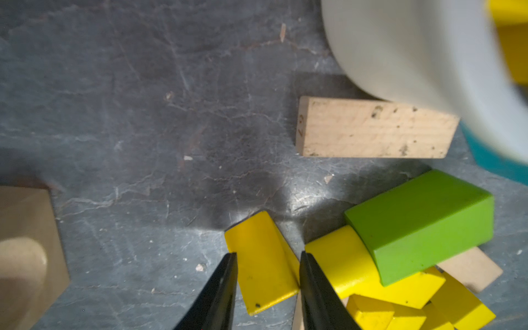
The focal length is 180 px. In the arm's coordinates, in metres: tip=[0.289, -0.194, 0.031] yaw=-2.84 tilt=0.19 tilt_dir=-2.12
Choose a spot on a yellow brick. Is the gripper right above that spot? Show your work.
Yellow brick: at (257, 237)
Spot straight below the gripper: (266, 264)
Error right in the picture: about -0.004 m
Error up in the picture: about 0.010 m
Picture right, in the arm's axes = (cos(yaw), sin(yaw)) = (cos(-2.84), sin(-2.84)) = (-0.955, -0.297)
Picture up, in the arm's axes = (-sin(yaw), cos(yaw)) = (0.297, -0.955)
Move = error right * picture right + error up * picture up = -0.004 * (-0.955, -0.297) + 0.010 * (0.297, -0.955) = (0.007, -0.008) m
Goal = tip + move = (0.289, -0.194) + (0.007, -0.008) = (0.296, -0.202) m
Distance to move = sqrt(0.007^2 + (-0.008)^2) = 0.011 m
Lined up (within 0.02 m)? 0.011 < 0.02, so yes
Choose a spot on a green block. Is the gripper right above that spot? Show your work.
Green block: at (423, 223)
Spot straight below the gripper: (266, 264)
Error right in the picture: about 0.073 m
Error up in the picture: about 0.023 m
Picture right, in the arm's axes = (cos(yaw), sin(yaw)) = (cos(-2.84), sin(-2.84)) = (-0.955, -0.297)
Picture up, in the arm's axes = (-sin(yaw), cos(yaw)) = (0.297, -0.955)
Move = error right * picture right + error up * picture up = 0.073 * (-0.955, -0.297) + 0.023 * (0.297, -0.955) = (-0.063, -0.044) m
Goal = tip + move = (0.289, -0.194) + (-0.063, -0.044) = (0.226, -0.238) m
Distance to move = sqrt((-0.063)^2 + (-0.044)^2) = 0.077 m
Lined up (within 0.02 m)? 0.077 >= 0.02, so no
